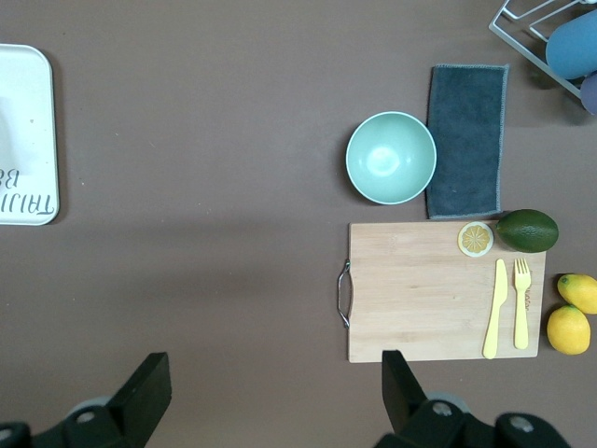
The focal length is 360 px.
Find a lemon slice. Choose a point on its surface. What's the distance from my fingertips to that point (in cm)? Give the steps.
Where the fingertips would meet: at (276, 356), depth ~ 16.4 cm
Lemon slice: at (476, 237), depth ~ 58.1 cm
Ahead = object depth - fingertip depth = 58.1 - 16.4 = 41.7 cm
Right of the fingertips ~ 29.5 cm
Down from the fingertips ~ -4.0 cm
Total distance = sqrt(ahead**2 + right**2 + down**2) = sqrt(41.7**2 + 29.5**2 + (-4.0)**2) = 51.2 cm
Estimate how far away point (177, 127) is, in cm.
55.6
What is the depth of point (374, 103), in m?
0.562
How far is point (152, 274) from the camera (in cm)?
58.4
